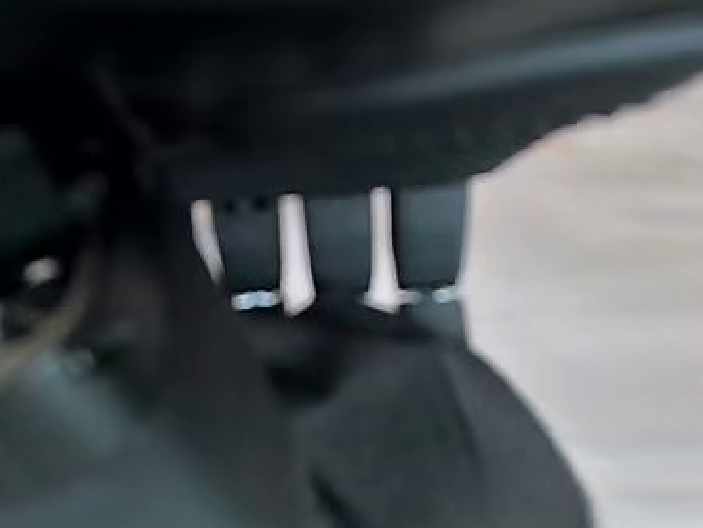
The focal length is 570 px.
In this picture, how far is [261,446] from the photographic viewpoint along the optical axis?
0.068m

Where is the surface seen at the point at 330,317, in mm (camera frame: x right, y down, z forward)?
(-5, 12, 133)

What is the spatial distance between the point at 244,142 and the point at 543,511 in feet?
0.316

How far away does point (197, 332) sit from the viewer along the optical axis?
6.2cm

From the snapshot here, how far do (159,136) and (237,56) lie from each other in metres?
0.015

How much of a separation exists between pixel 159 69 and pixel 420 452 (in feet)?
0.267

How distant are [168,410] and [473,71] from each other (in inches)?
1.75

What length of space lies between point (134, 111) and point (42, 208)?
0.013 metres

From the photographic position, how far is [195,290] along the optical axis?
64 millimetres

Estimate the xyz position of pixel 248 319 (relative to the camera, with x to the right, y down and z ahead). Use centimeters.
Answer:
(-2.3, 1.2, 12.9)

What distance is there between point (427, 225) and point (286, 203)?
33 mm

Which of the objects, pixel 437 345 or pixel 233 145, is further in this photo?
pixel 437 345

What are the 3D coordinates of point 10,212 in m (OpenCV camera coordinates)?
(-0.031, -0.005, 0.051)

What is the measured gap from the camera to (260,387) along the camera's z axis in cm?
7.2

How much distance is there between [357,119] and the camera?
0.062 metres

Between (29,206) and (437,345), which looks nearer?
(29,206)

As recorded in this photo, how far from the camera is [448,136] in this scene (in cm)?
7.0

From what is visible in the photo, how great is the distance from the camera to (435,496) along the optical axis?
104mm

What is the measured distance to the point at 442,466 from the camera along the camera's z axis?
0.348ft

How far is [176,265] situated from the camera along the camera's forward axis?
62 millimetres

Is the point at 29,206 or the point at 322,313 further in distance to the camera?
the point at 322,313
